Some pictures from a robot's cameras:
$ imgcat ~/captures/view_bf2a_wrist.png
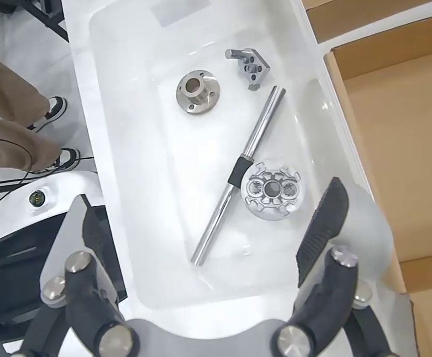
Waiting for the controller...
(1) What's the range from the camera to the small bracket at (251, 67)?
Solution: 10.7 inches
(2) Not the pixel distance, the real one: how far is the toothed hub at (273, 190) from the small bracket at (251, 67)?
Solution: 5.9 inches
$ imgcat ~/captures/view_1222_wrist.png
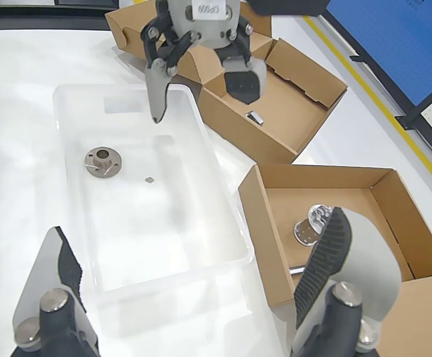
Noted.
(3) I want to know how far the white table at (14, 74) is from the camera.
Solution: 17.4 inches
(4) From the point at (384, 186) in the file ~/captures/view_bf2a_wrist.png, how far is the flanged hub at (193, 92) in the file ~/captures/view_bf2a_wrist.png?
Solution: 9.4 inches
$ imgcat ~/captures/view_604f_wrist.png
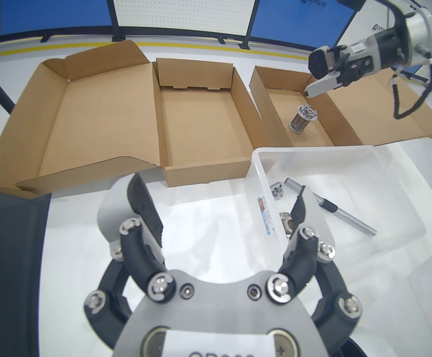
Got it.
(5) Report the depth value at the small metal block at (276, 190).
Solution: 13.3 inches
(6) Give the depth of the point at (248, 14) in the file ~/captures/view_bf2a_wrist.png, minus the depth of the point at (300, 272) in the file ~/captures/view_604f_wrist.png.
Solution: 8.5 inches
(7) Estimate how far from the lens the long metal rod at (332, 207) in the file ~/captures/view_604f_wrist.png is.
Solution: 13.2 inches
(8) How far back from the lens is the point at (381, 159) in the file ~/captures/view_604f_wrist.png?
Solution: 12.4 inches
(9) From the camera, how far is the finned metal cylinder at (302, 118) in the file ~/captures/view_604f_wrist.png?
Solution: 15.5 inches
